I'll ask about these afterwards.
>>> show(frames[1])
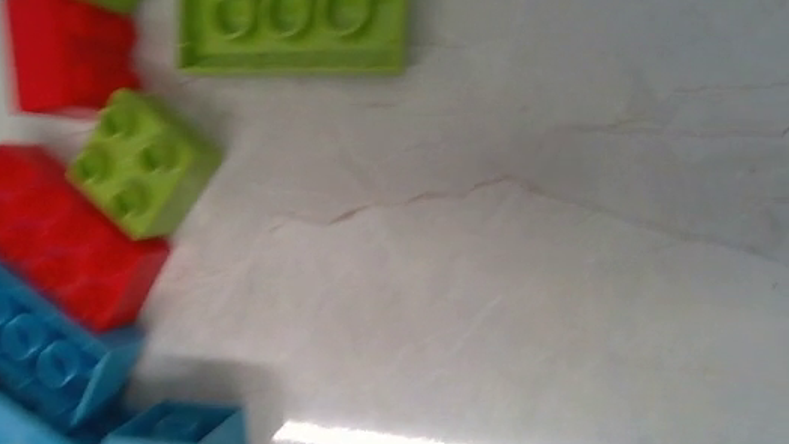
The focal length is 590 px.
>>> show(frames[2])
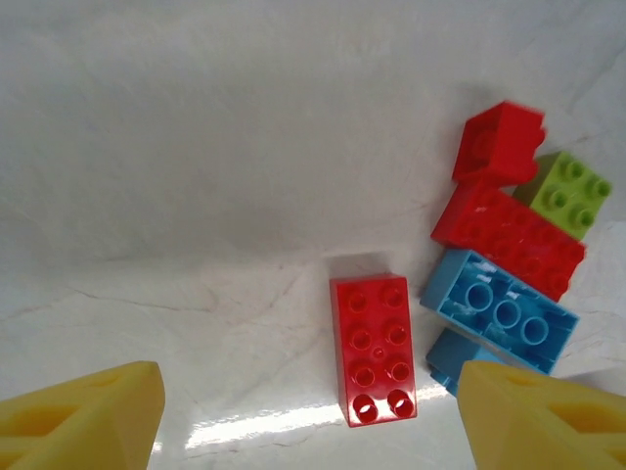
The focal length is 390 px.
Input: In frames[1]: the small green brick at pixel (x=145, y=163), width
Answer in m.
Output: 0.04 meters
